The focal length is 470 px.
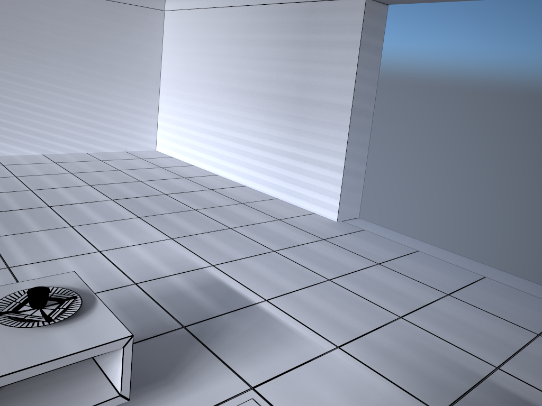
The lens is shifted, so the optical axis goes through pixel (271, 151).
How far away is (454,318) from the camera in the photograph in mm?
2995

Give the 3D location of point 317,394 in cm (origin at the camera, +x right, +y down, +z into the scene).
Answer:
(21, 112, 214)

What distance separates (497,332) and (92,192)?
3945mm

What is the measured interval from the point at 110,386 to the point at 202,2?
18.1 feet

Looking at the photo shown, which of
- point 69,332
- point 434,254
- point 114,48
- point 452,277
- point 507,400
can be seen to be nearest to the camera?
point 69,332

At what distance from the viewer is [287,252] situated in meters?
3.81

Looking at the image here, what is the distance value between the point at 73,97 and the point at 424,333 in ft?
18.6

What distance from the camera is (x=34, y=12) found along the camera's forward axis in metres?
6.08

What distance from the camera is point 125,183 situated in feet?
17.8

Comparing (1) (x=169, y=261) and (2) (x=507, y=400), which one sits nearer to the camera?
(2) (x=507, y=400)

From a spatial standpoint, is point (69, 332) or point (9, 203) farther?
point (9, 203)

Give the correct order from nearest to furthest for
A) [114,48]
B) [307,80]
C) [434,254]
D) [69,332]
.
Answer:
[69,332] < [434,254] < [307,80] < [114,48]

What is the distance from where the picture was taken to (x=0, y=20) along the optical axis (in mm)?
5857

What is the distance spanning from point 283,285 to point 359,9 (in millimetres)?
2727

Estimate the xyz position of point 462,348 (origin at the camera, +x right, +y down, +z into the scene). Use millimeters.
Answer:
(1093, 1123, 2656)

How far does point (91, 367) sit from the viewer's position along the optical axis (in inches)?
76.4

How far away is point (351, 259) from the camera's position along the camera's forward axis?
382 centimetres

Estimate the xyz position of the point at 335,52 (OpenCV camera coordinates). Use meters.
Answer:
(0.65, -1.01, 4.73)

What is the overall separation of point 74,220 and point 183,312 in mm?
1824

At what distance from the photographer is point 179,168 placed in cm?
647

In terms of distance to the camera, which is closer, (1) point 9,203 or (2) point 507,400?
(2) point 507,400

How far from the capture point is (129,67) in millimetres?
7075

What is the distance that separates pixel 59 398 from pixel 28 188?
3557 mm
